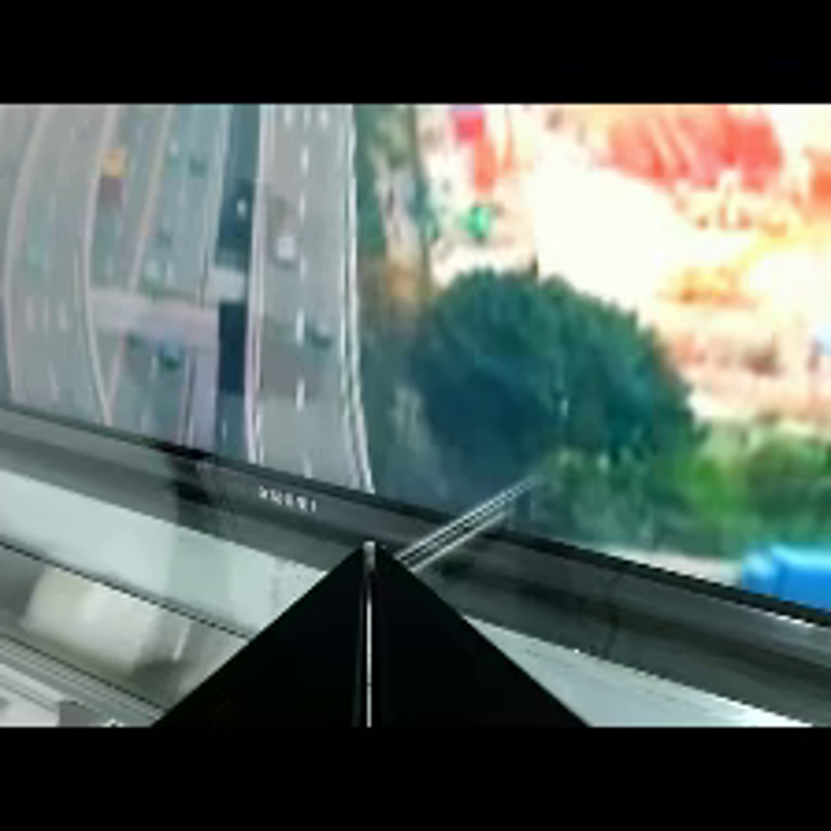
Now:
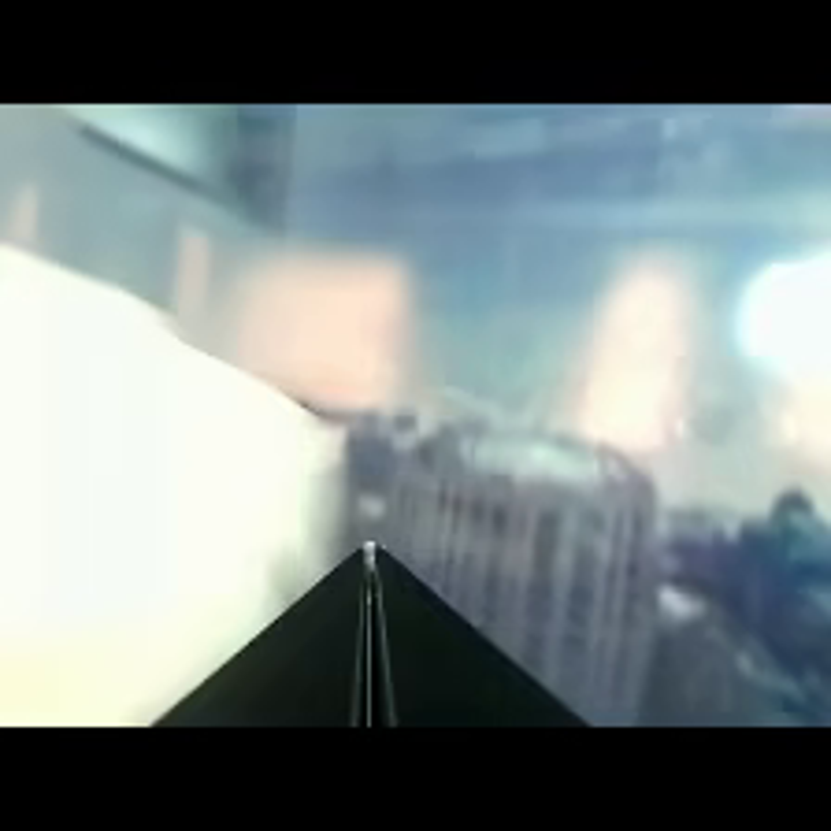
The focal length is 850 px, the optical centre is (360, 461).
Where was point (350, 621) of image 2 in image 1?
on the gripper
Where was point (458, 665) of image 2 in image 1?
on the gripper
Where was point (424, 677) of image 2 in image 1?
on the gripper
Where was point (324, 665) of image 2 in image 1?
on the gripper
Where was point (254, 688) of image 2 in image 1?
on the gripper
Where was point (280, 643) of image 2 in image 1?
on the gripper
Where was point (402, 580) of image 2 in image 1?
on the gripper
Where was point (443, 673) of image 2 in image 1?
on the gripper
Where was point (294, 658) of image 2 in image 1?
on the gripper
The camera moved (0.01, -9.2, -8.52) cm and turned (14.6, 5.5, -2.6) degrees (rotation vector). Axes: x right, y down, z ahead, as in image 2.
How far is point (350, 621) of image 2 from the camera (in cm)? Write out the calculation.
Match in image 1: it moves with the camera, so can't triangulate
Estimated depth ≈ 15.5 cm
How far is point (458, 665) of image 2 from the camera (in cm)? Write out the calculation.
Match in image 1: it moves with the camera, so can't triangulate
Estimated depth ≈ 13.7 cm
